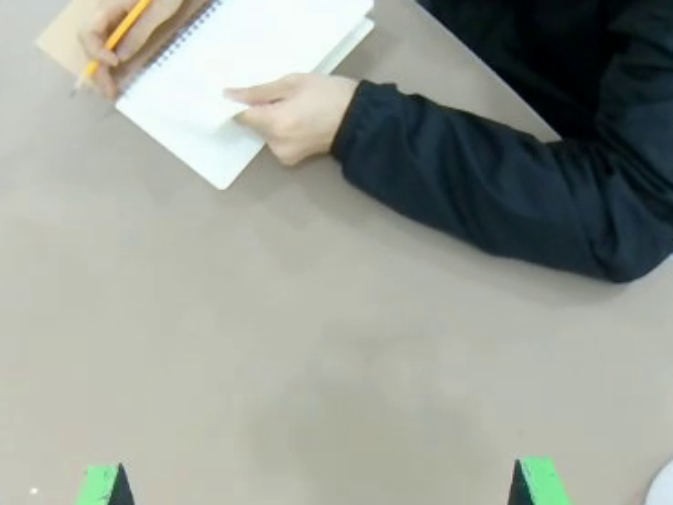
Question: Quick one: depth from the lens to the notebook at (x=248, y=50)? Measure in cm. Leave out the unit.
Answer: 59.7

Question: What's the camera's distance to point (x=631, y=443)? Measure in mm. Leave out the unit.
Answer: 493

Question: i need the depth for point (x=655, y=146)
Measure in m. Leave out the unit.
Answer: 0.455

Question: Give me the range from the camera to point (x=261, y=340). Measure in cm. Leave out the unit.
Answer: 53.4

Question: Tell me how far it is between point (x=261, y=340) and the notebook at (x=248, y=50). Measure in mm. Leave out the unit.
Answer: 268

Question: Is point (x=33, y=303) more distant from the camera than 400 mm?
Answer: Yes.

